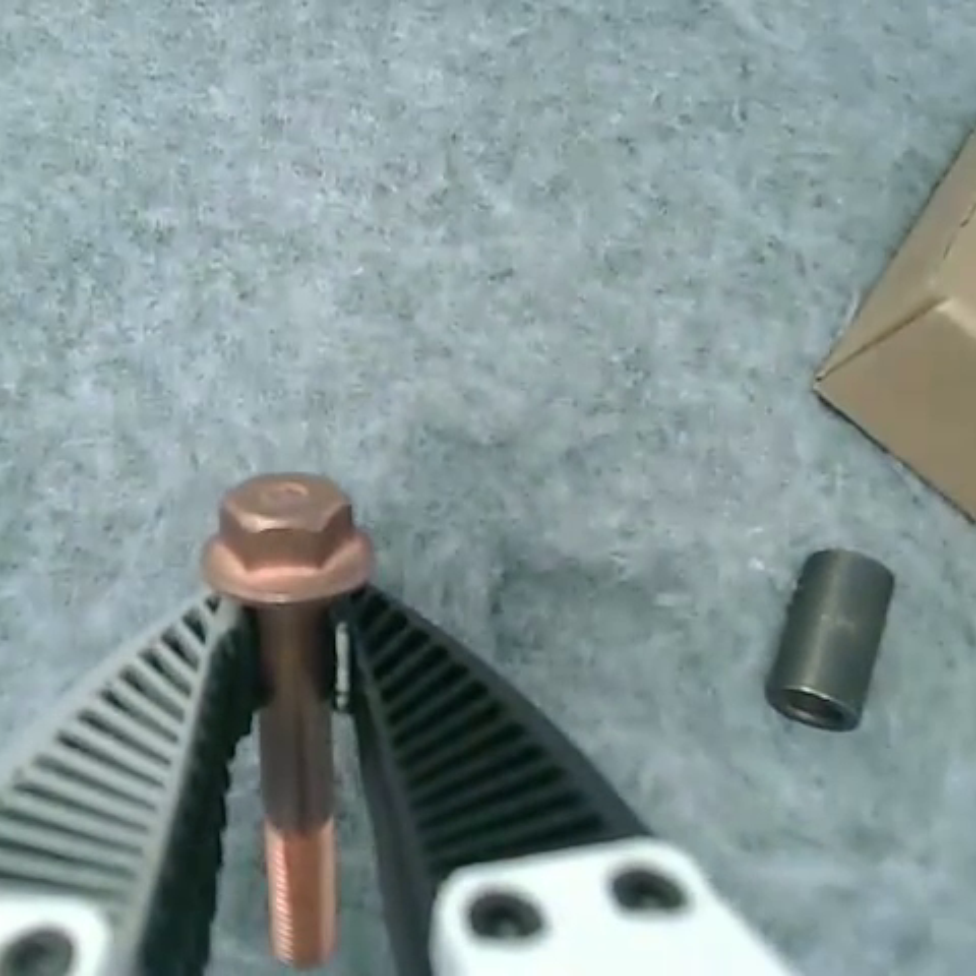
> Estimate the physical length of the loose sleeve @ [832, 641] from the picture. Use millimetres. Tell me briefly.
Tip to tip, the loose sleeve @ [832, 641] measures about 39 mm.
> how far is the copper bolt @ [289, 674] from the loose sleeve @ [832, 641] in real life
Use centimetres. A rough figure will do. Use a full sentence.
A string stretched from the loose sleeve @ [832, 641] to the copper bolt @ [289, 674] would measure 13 cm.
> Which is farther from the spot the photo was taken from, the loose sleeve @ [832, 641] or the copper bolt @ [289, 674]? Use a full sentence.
Checking the loose sleeve @ [832, 641] against the copper bolt @ [289, 674], the farther from the camera turns out to be the loose sleeve.
